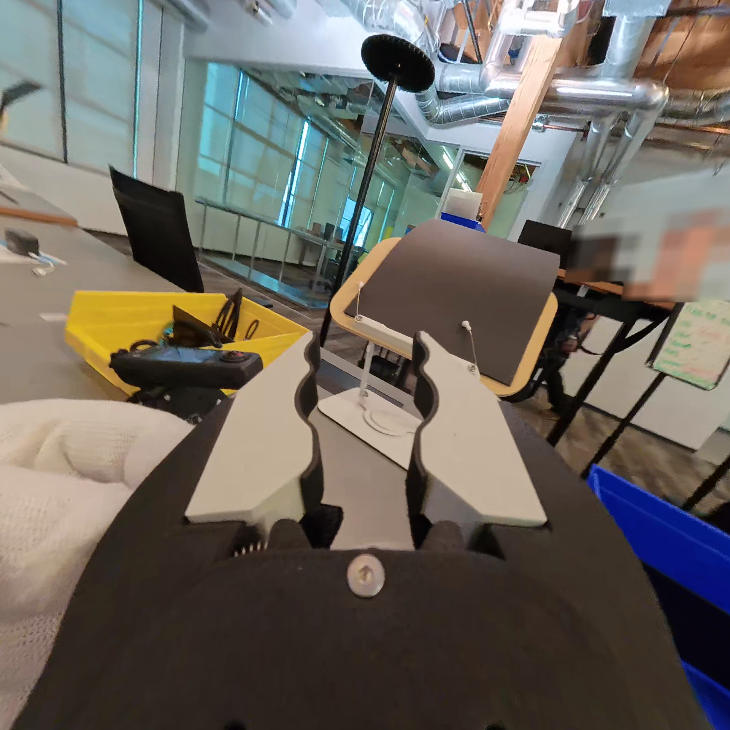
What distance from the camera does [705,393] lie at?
3455mm

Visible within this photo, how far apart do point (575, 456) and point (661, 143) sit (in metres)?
3.422

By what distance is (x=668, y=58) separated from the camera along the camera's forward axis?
8.530ft

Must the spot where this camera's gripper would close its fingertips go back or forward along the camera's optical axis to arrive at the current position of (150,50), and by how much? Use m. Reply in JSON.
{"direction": "forward", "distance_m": 3.707}

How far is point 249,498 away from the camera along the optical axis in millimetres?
65

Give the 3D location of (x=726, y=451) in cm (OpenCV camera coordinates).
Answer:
(444.2, 105.9, 376.5)

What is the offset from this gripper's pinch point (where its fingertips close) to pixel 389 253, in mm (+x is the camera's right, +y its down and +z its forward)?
(46, -199, 433)

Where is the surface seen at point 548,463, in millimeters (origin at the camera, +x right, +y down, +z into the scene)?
(44, 24, 74)

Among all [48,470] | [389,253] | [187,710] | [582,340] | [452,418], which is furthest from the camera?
[582,340]

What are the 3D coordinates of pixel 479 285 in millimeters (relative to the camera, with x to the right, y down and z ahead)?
(200, -139, 535)

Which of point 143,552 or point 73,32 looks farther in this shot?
point 73,32

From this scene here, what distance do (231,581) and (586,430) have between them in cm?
399.8

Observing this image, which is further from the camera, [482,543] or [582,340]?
[582,340]

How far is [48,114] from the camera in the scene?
11.319ft

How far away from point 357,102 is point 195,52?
6.735ft

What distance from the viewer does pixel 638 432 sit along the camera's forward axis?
149.54 inches

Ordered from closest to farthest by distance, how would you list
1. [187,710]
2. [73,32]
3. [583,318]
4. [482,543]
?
[187,710] → [482,543] → [583,318] → [73,32]

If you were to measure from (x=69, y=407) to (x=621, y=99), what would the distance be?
341.8 centimetres

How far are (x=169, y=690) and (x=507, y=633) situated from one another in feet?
0.149

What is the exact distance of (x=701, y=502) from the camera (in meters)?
2.511

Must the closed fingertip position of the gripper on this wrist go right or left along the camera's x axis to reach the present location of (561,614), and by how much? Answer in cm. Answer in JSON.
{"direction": "right", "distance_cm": 2.9}

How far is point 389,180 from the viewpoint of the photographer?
485.7 cm

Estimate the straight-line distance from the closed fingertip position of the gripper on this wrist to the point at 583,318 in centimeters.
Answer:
200.1

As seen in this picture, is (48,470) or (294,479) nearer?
(294,479)

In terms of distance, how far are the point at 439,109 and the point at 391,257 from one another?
12.225 feet

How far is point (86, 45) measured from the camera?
135.96 inches

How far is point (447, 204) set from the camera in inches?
64.62
